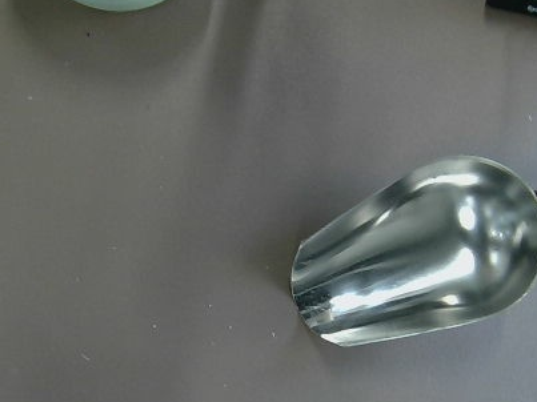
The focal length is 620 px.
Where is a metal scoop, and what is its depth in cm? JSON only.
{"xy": [432, 254], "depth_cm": 36.8}
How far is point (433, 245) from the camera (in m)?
0.368
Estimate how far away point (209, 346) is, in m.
0.389
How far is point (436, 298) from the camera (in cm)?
36.7
